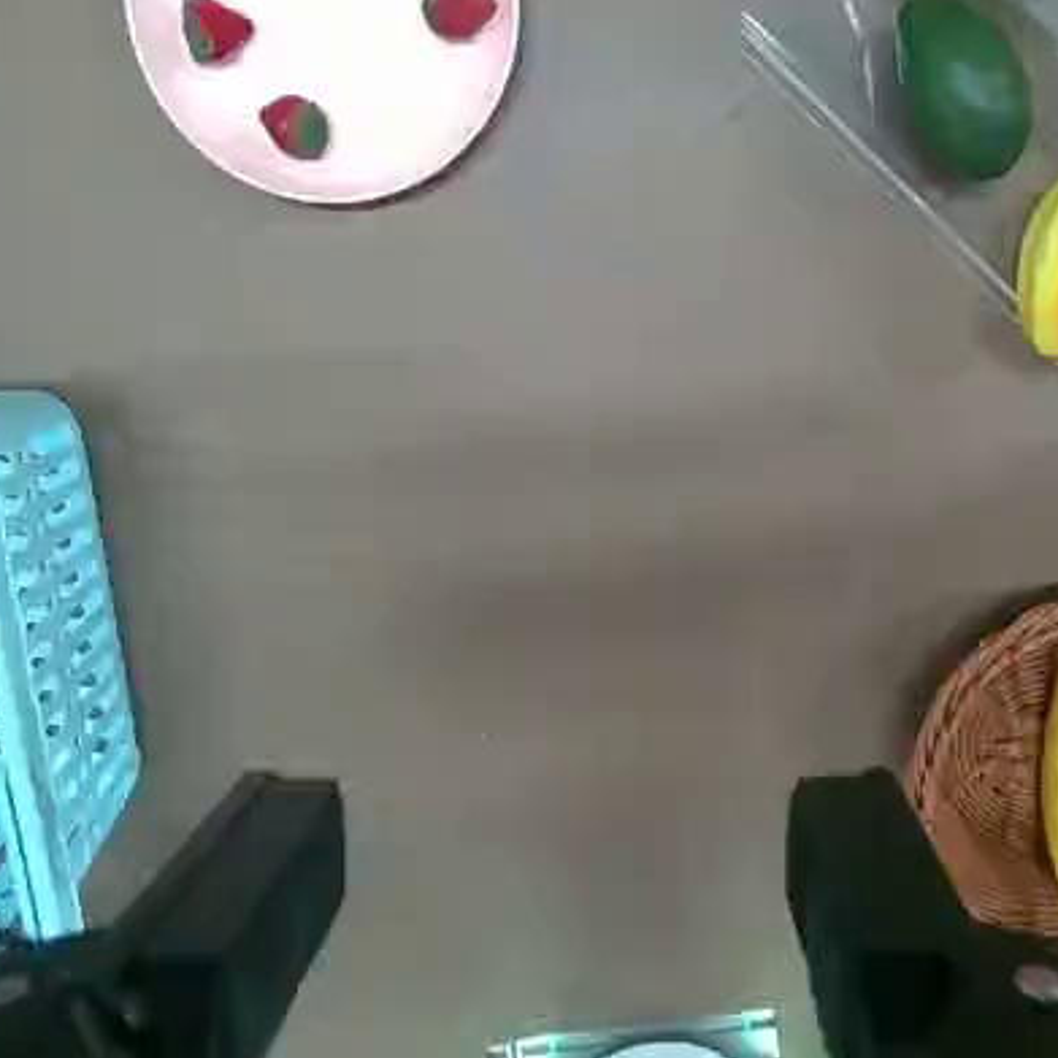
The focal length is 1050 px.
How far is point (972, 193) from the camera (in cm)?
59.8
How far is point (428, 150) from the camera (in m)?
0.557
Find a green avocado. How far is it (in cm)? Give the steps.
Pixel: (961, 74)
Edges: (906, 99), (1020, 67)
Size in the image = sqrt((1020 - 906)**2 + (99 - 67)**2) = 118 px
Real size ~ 5.6 cm
Depth = focal length * real size / size in the image = 1050 * 5.6 / 118 = 49.8 cm
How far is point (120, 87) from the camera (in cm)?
55.5
